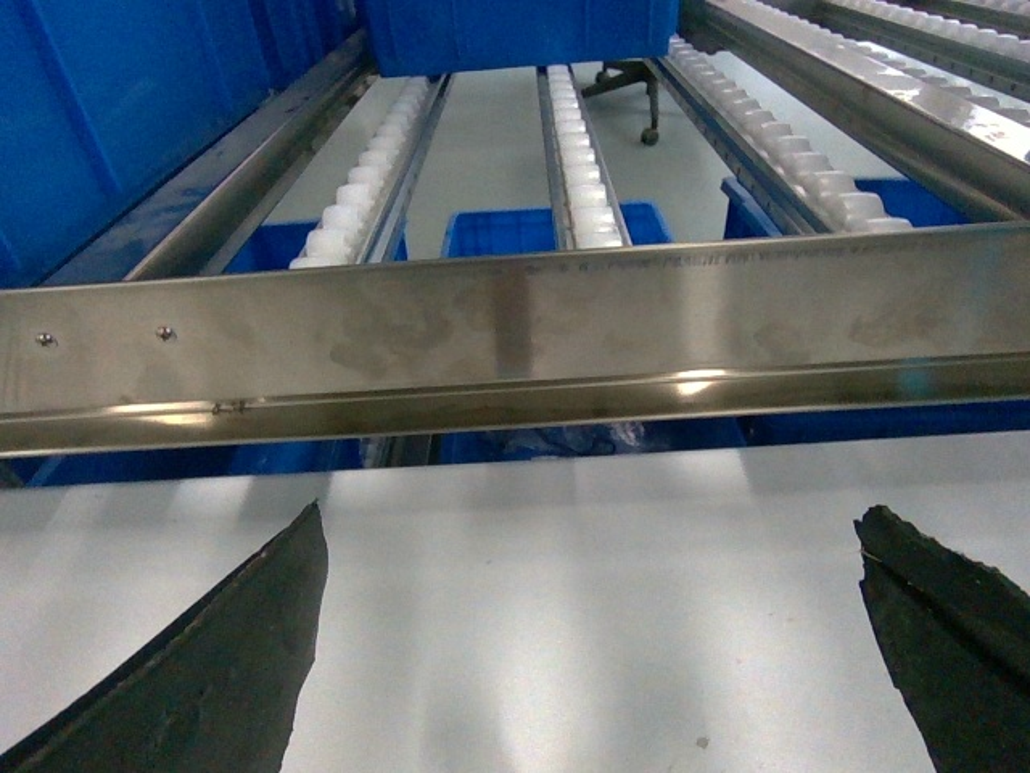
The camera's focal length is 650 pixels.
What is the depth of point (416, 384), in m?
0.304
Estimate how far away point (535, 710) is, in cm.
31.0
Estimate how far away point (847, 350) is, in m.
0.296
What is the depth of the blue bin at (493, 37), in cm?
69.4
